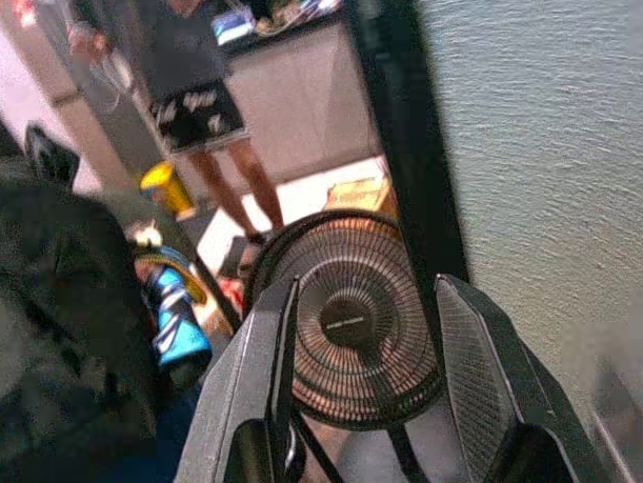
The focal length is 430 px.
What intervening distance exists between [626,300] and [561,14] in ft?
0.593

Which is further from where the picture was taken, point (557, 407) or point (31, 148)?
point (31, 148)

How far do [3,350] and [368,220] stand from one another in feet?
1.404

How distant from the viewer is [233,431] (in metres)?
0.067

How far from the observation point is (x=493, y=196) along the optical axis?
24.5 centimetres

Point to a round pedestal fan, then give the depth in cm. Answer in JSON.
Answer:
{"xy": [350, 339], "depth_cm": 61.6}

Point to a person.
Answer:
(194, 101)

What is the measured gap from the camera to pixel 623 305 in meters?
0.271

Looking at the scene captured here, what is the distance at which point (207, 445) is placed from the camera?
6.6 cm

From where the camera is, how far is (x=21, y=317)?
0.305 meters

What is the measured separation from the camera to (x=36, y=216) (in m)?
0.336

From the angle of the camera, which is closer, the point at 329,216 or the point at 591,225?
the point at 591,225

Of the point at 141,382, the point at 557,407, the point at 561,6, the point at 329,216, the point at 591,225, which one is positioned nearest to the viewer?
the point at 557,407

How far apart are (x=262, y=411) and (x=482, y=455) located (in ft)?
0.137

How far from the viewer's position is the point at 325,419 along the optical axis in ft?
2.103

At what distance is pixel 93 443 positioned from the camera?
0.981 ft

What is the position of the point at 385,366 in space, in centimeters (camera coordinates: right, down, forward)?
(9.2, 18.0, 61.4)

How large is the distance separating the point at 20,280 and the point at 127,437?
0.452 feet

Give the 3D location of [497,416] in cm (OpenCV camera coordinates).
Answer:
(3.1, 3.0, 7.4)
